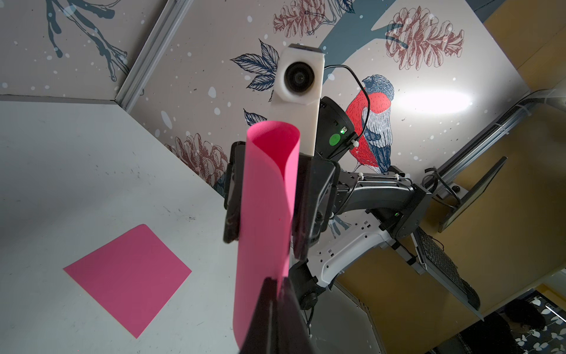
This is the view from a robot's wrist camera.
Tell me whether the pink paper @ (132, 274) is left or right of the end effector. Hmm, left.
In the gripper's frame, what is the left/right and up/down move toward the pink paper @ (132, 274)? Go 25.8 cm to the left and 21.9 cm down.
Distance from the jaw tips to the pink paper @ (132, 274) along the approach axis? 17.4 cm in the pointing direction.
